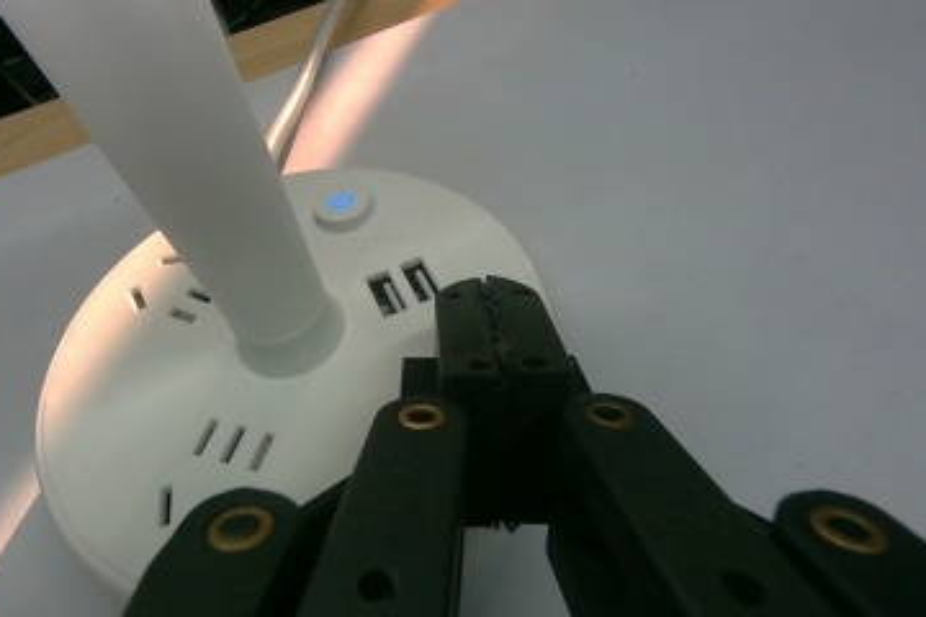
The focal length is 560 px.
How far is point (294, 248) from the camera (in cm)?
10.1
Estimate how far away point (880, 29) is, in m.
0.22
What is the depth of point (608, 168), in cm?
19.1
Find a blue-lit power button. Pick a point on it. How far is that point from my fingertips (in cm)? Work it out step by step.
Where the fingertips would meet: at (477, 345), depth ≈ 11.4 cm
Blue-lit power button: at (343, 209), depth ≈ 14.5 cm
Forward = object depth - fingertip depth = 14.5 - 11.4 = 3.1 cm
Right of the fingertips ≈ -3.2 cm
Down from the fingertips ≈ -3.3 cm
Total distance = √(forward² + right² + down²) = √(3.1² + (-3.2)² + (-3.3)²) = 5.5 cm
